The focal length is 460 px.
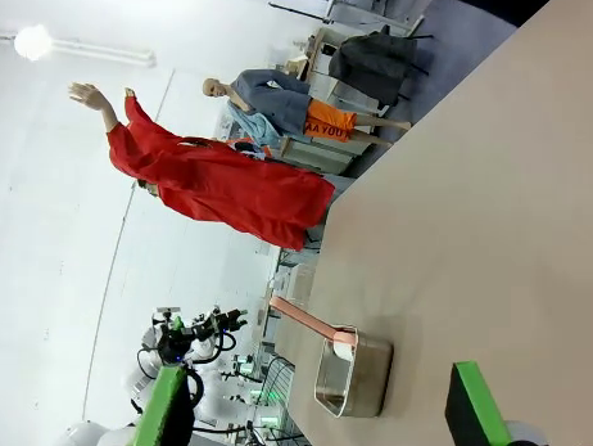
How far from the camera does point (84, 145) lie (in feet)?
14.557

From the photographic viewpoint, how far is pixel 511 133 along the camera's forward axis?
0.432 metres

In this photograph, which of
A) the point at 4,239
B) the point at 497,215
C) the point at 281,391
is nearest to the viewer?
the point at 497,215

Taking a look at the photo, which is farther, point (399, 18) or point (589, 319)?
point (399, 18)

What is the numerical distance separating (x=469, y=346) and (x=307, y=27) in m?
3.881

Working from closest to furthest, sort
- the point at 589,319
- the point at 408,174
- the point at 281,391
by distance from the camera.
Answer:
the point at 589,319
the point at 408,174
the point at 281,391

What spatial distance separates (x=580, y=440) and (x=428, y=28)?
3.641 metres

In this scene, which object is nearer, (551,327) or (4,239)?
(551,327)

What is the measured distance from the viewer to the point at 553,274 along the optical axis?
1.041 ft

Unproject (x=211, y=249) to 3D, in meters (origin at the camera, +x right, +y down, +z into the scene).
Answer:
(-0.871, 0.268, 4.681)

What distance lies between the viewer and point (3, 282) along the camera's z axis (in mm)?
4042

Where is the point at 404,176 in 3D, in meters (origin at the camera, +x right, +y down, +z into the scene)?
(0.174, -0.076, 0.735)

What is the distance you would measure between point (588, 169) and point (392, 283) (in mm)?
398

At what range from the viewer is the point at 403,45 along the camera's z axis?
326.0 centimetres

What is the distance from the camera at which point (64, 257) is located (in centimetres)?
426.2

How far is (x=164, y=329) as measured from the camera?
110.7cm

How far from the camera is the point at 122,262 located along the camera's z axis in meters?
4.420

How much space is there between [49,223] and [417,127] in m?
4.445

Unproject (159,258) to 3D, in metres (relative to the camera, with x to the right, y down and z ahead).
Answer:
(-1.378, 0.348, 4.536)

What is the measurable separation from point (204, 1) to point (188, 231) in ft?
7.340

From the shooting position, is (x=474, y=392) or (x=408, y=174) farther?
(x=408, y=174)

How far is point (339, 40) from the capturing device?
380.2cm

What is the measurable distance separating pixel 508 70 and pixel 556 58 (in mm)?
91
